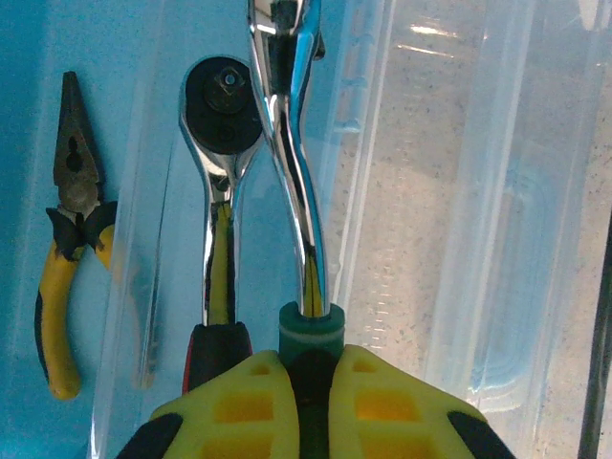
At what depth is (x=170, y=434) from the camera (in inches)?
2.27

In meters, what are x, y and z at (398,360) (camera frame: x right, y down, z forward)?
(0.052, 0.072, 0.212)

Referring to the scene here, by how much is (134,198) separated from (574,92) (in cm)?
25.0

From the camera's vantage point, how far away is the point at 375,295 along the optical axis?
0.684 feet

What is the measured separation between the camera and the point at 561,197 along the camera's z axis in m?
0.213

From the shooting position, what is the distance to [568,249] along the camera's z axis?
215 millimetres

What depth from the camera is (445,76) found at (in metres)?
0.205

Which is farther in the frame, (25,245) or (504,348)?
(504,348)

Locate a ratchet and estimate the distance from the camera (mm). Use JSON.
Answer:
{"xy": [220, 105], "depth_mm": 107}

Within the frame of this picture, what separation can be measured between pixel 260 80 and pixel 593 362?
25.6cm

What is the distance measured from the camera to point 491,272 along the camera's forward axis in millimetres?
212

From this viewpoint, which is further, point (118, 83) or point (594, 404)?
point (594, 404)

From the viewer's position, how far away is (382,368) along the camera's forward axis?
0.080 m

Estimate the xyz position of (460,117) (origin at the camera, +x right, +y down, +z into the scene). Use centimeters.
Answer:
(8.5, -6.4, 20.6)

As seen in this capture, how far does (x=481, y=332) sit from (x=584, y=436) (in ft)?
0.304

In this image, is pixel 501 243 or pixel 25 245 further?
pixel 501 243

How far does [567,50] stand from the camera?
208mm

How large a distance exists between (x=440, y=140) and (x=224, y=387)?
0.181 metres
